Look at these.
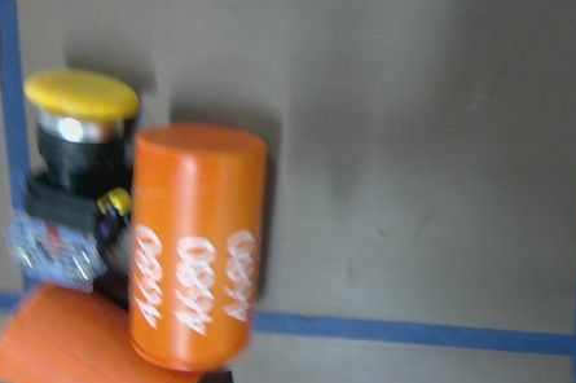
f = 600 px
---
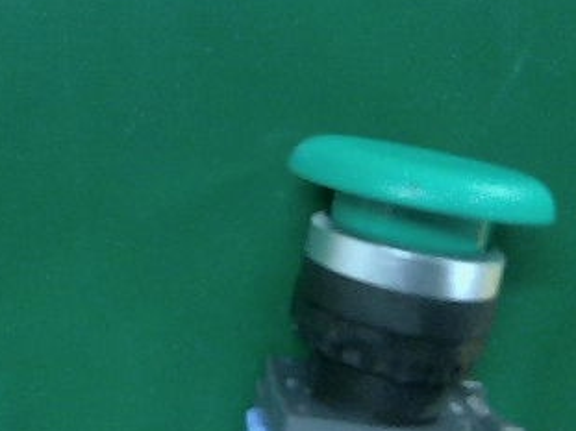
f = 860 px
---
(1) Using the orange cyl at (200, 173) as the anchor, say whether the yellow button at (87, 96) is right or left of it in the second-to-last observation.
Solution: Left
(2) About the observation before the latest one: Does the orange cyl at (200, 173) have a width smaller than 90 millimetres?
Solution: Yep
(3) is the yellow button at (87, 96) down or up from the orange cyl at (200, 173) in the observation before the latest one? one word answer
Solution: Up
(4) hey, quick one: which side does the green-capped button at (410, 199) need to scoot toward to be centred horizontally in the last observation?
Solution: Left
